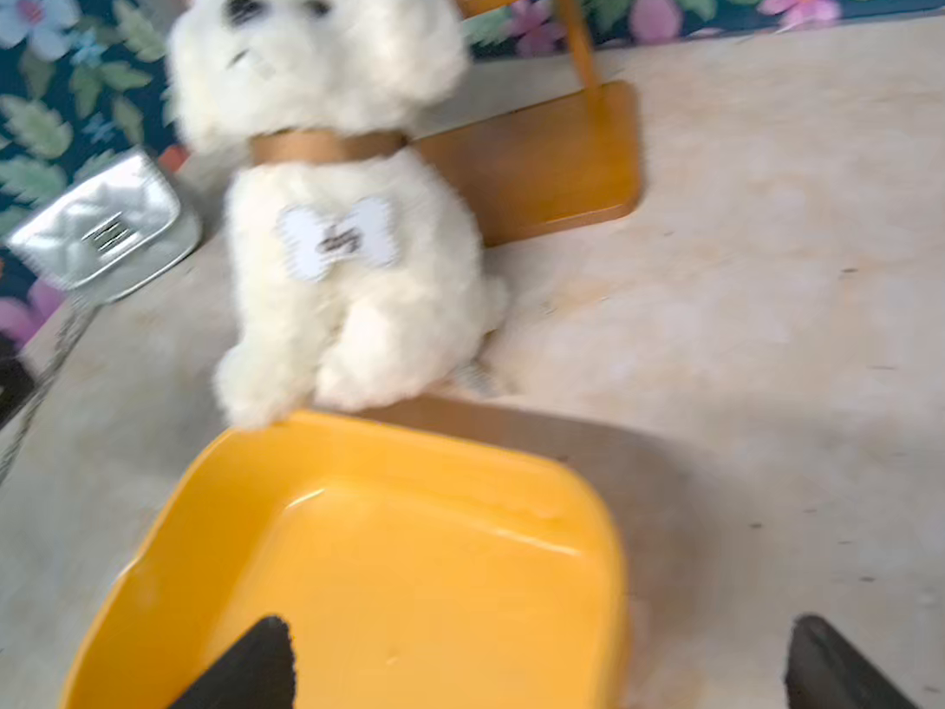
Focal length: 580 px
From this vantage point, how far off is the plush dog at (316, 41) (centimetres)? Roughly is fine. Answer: 27 cm.
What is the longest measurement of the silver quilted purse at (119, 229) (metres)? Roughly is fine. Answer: 0.14 m.
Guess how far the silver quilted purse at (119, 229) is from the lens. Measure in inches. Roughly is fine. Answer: 21 in.
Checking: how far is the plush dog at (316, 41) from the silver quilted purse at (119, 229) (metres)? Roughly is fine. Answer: 0.39 m.
